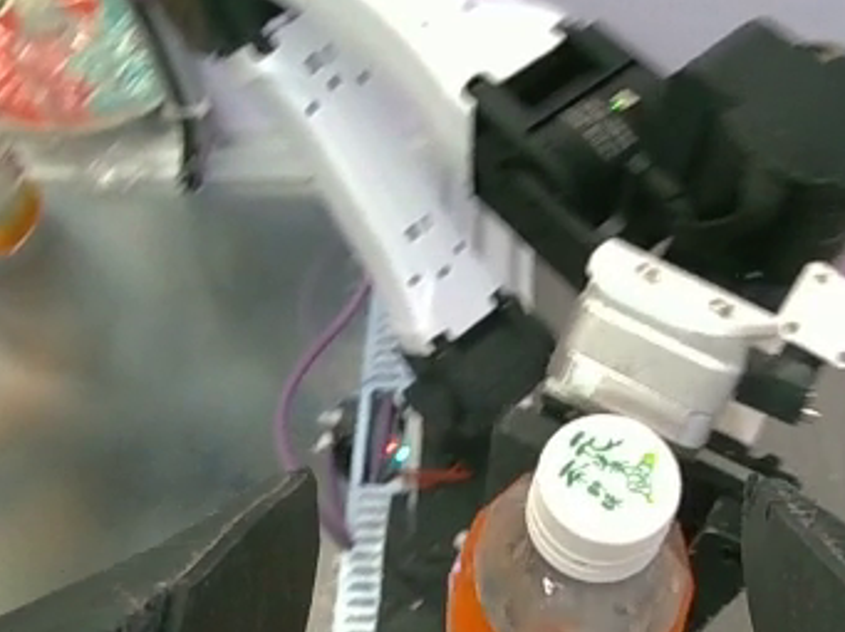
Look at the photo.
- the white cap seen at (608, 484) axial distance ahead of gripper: 2.4 cm.
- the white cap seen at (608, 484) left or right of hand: Right.
